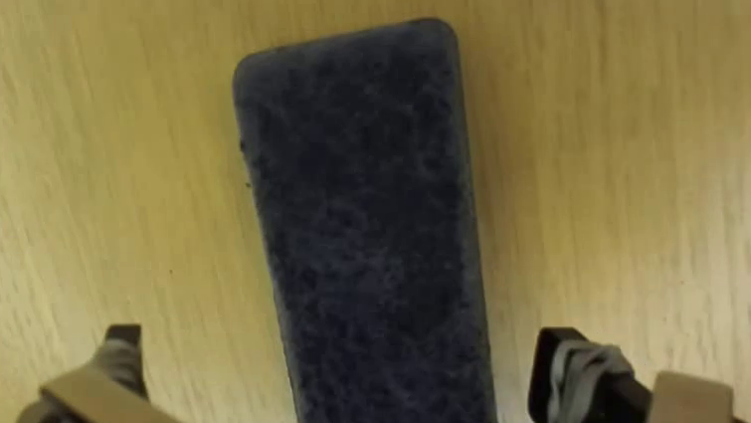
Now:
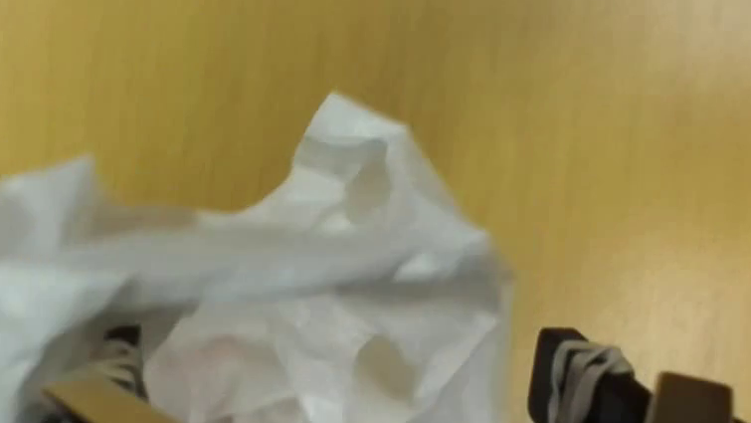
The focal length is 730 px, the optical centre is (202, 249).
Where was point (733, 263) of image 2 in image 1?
out of view
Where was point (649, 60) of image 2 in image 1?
out of view
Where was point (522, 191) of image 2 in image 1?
out of view
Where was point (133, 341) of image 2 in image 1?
on the gripper
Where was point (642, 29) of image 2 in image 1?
out of view
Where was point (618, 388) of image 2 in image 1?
on the gripper
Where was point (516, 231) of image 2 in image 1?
out of view
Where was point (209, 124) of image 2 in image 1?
out of view
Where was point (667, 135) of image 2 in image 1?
out of view
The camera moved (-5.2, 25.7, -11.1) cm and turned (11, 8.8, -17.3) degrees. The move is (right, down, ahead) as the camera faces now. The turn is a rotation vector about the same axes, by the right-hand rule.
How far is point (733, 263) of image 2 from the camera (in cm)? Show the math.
Match in image 1: out of view, so can't triangulate
Depth by eye ≈ 30.8 cm
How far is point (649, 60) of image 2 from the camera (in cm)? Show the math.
Match in image 1: out of view, so can't triangulate
Depth by eye ≈ 30.7 cm
